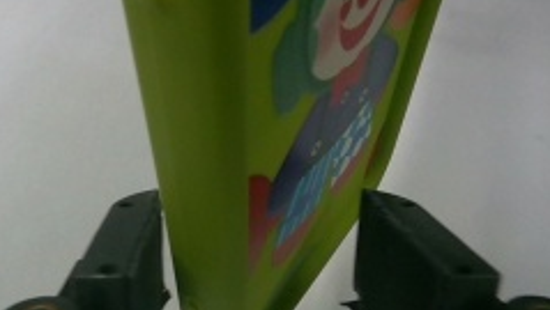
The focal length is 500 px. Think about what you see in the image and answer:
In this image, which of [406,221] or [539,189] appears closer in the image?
[406,221]

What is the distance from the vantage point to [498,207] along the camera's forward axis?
0.634 ft

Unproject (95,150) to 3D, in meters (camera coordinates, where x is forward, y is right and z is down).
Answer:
(0.197, -0.073, -0.002)

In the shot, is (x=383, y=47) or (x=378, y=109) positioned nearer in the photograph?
(x=383, y=47)

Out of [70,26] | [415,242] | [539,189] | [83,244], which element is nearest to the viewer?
[415,242]

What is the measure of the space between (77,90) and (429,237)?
7.13 inches

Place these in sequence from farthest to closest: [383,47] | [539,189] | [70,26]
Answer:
[70,26], [539,189], [383,47]

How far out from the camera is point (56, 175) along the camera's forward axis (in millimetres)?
188

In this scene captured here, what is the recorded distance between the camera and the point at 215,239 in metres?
0.078

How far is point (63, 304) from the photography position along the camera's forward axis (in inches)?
2.54

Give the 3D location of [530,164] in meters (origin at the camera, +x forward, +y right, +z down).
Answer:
(0.207, 0.099, 0.004)

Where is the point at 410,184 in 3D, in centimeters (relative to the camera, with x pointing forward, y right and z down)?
(19.8, 5.1, 1.2)

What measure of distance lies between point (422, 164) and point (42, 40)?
0.603 feet

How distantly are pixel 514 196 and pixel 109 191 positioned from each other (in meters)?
0.153

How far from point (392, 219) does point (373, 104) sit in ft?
0.128

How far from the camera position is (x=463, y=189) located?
198mm

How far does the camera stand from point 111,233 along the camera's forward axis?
81 mm

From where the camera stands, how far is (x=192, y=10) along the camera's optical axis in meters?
0.053

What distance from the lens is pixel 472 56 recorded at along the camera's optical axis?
24.6cm

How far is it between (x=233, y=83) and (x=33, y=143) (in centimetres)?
16.2

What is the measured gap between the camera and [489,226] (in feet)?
0.618

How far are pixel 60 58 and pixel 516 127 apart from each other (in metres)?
0.203

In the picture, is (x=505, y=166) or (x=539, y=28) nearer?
(x=505, y=166)
